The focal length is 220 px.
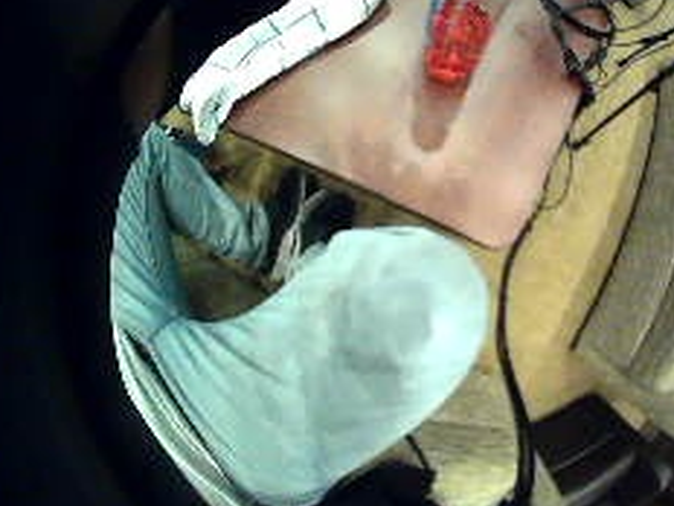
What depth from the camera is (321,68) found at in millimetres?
220

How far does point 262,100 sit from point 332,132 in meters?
0.113

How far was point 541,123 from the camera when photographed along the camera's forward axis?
14.9cm

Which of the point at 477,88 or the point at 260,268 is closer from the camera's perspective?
the point at 477,88

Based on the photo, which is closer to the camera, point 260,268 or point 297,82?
point 297,82

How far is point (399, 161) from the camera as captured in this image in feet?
0.693

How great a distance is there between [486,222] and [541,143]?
122 mm

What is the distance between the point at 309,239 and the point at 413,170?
423 mm

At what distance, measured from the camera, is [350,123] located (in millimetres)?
220

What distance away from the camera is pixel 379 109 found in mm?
208

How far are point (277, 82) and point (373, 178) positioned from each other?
0.596 feet

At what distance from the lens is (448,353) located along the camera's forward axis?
143 millimetres

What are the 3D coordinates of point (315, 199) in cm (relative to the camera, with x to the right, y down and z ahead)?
(-6.1, -13.7, 58.7)

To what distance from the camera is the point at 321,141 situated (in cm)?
23.3

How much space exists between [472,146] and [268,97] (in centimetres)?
25.2

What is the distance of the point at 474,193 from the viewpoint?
0.192m

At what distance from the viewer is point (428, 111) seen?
7.59 inches

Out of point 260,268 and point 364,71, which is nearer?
point 364,71

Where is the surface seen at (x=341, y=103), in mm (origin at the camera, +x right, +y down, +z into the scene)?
(-8, -163, 220)

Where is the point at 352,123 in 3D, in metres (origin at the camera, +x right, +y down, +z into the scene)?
(0.008, -0.138, 0.219)

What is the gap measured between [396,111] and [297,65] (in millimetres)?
146
